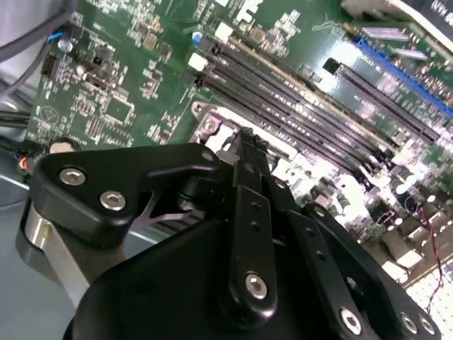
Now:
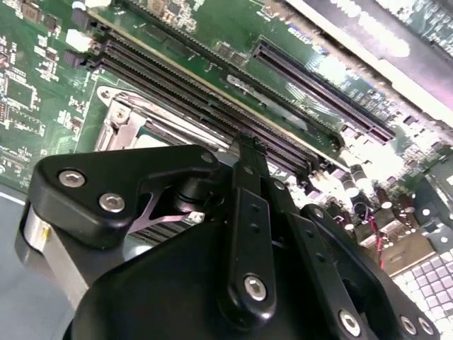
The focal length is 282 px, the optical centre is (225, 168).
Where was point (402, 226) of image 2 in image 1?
[444, 218]
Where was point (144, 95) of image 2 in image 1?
[232, 109]
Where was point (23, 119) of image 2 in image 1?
[114, 134]
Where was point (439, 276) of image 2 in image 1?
out of view
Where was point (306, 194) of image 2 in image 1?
[368, 191]
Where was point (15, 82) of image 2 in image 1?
[116, 100]
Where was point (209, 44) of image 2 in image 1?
[294, 67]
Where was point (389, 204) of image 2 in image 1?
[433, 197]
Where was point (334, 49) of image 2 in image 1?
[449, 56]
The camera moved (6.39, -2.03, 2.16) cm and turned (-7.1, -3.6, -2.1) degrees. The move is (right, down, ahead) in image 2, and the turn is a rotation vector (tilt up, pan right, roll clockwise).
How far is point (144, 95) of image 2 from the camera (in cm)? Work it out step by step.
Same point in image 1: (232, 109)
Lens distortion: small
Corrected for the turn = (232, 109) rotated by (7.1, 3.6, 2.1) degrees = (253, 72)
Parallax in x = 253 - 144 = 109 px
Pixels from centre = 253 - 225 = 28 px
Depth = (focal length × move right - pixels from centre × move ahead) / parallax = (282 × 6.39 - 28 × 2.16) / 109 = (1801.98 - 60.48) / 109 = 1741.5 / 109 = 16.0 cm
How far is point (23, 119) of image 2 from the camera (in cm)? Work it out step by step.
Same point in image 1: (114, 134)
Lens distortion: small
Corrected for the turn = (114, 134) rotated by (7.1, 3.6, 2.1) degrees = (134, 95)
Parallax in x = 134 - 23 = 111 px
Pixels from centre = 134 - 225 = -91 px
Depth = (focal length × move right - pixels from centre × move ahead) / parallax = (282 × 6.39 - (-91) × 2.16) / 111 = (1801.98 - (-196.56)) / 111 = 1998.54 / 111 = 18.0 cm
